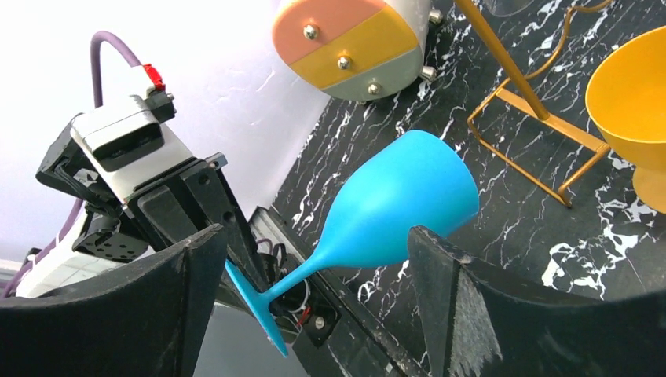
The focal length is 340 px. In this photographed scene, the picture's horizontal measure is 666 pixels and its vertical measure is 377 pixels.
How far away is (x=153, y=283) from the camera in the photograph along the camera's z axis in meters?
0.089

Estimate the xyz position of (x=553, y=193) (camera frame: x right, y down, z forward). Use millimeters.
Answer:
(247, 2, 379)

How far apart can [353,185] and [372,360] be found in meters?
0.341

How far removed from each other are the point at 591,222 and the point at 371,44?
1.189 feet

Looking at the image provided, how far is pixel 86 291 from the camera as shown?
76 mm

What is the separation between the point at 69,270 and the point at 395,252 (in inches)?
14.66

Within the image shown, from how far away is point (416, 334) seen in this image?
0.440 m

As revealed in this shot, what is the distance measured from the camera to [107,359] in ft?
0.230

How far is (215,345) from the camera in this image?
77.9 centimetres

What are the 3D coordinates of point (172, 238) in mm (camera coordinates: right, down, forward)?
(-111, 32, 233)

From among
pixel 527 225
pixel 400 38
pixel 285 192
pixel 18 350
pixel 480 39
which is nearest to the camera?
pixel 18 350

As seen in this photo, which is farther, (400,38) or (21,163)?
(21,163)

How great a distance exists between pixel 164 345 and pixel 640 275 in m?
0.392

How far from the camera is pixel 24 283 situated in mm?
412

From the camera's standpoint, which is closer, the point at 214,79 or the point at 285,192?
the point at 214,79

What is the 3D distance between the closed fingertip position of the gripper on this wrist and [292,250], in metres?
0.563

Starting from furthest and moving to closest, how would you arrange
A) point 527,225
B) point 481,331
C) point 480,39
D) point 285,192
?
point 285,192, point 480,39, point 527,225, point 481,331

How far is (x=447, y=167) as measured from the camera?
0.227 metres

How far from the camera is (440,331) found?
0.108 meters

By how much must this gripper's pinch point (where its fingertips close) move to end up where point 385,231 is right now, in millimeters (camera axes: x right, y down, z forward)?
(41, 8, 73)

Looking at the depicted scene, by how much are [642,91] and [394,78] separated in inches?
14.06

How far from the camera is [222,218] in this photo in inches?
9.77

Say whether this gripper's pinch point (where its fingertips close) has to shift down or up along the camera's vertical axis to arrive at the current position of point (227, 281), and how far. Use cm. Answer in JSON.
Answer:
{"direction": "down", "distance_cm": 4.6}

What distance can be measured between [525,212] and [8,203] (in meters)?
0.822

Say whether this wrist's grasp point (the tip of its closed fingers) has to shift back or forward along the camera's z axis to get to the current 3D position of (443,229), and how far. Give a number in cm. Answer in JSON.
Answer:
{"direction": "forward", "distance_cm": 8.6}

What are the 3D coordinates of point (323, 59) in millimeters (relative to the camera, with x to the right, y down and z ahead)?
(-17, -217, 556)

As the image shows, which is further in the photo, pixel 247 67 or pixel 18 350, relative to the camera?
pixel 247 67
